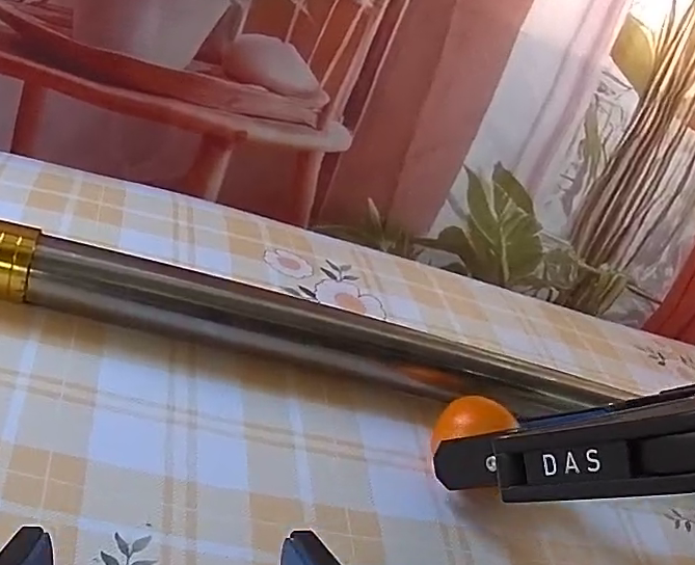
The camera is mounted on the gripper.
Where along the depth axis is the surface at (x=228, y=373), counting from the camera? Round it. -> ~0.31 m
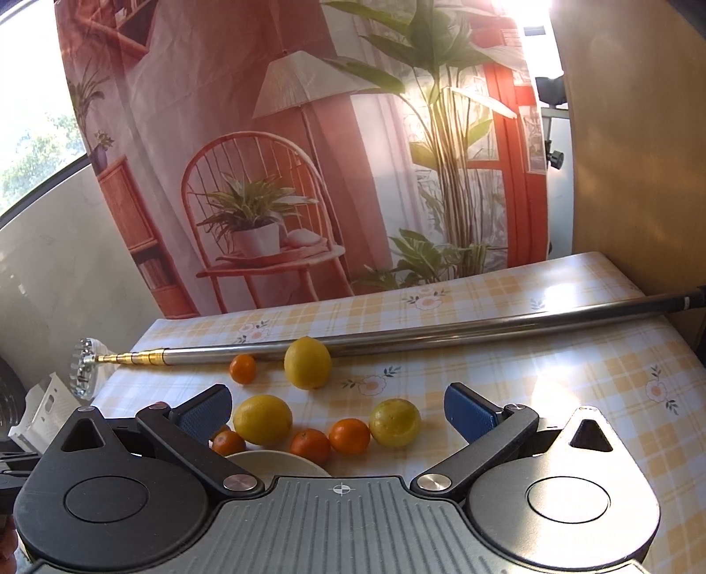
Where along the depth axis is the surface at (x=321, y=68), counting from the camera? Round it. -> ~0.54 m
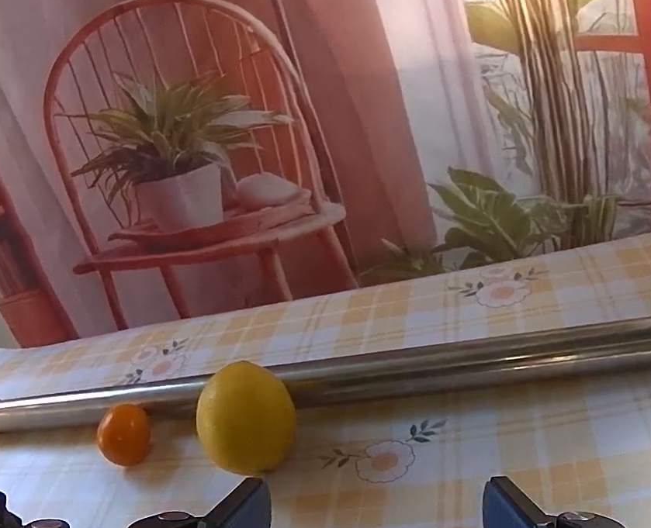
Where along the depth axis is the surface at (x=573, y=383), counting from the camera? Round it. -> ~0.29 m
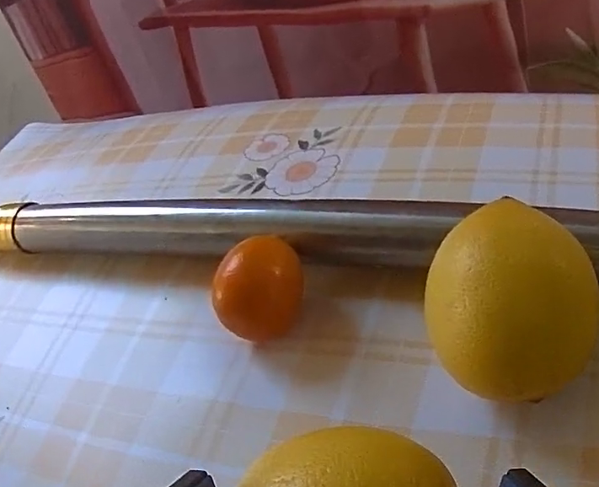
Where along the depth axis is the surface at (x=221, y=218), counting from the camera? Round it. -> ~0.27 m
